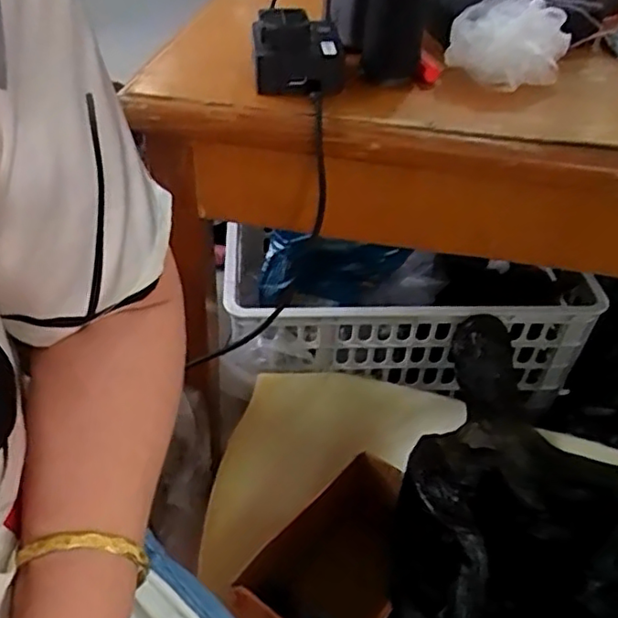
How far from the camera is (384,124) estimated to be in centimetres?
49.7

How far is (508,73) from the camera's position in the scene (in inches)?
21.03

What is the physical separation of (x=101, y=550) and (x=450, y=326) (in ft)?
2.046

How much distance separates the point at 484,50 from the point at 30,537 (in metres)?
0.494

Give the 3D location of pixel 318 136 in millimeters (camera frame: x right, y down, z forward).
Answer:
(7, -132, 493)

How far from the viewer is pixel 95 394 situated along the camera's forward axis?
304 millimetres

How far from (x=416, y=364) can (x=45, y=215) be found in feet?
2.268

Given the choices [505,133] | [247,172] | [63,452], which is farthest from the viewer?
[247,172]

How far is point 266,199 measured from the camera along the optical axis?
566mm

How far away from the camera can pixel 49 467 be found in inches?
11.05

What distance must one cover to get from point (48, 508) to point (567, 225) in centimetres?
42.4

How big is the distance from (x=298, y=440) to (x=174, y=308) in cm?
52.3

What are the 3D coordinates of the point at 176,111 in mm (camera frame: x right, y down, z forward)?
(-110, -164, 528)

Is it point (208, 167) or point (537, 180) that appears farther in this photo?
point (208, 167)

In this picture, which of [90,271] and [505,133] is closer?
[90,271]

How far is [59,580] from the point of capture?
0.253 meters

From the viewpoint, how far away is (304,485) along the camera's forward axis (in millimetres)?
816

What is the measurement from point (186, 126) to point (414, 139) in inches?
7.47

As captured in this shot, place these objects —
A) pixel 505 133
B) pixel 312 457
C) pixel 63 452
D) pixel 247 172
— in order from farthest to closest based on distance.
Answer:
1. pixel 312 457
2. pixel 247 172
3. pixel 505 133
4. pixel 63 452

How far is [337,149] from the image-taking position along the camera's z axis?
507 millimetres

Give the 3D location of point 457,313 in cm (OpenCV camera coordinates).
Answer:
(18.5, 0.6, 79.7)

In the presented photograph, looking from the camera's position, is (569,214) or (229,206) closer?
(569,214)

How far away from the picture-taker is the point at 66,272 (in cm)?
27.3
